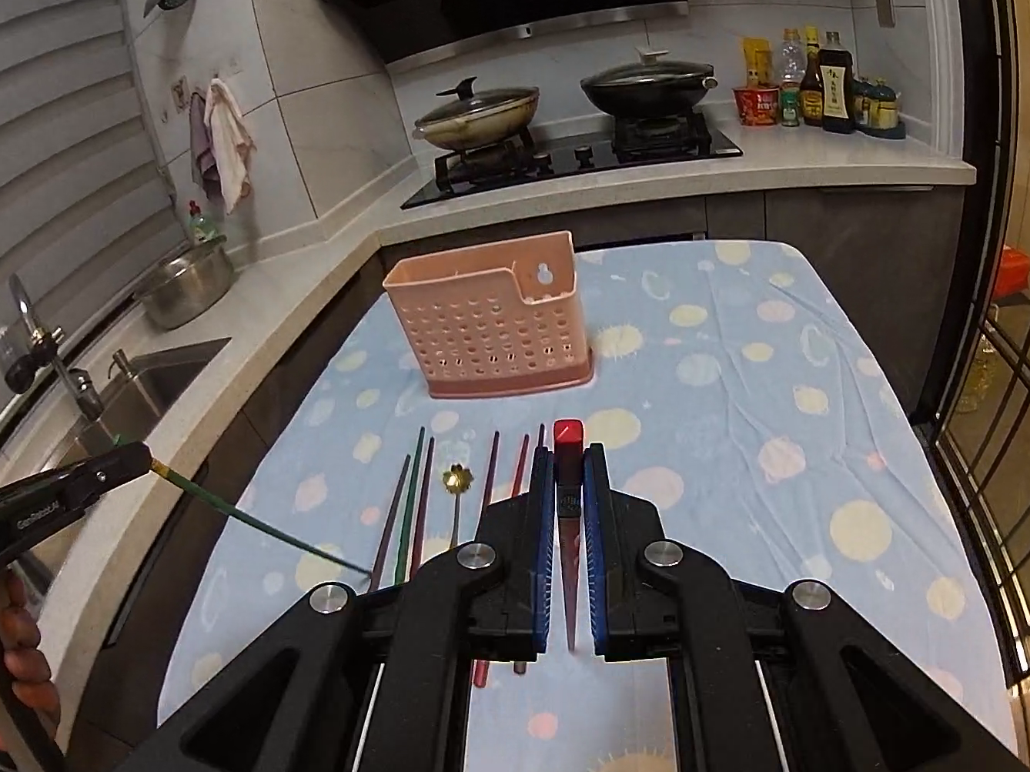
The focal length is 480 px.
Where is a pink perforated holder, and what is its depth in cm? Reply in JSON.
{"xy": [492, 319], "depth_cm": 44.9}
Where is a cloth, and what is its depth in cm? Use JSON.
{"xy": [231, 142], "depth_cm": 78.8}
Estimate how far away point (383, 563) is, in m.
0.346
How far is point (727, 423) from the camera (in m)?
0.409
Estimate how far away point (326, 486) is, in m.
0.428
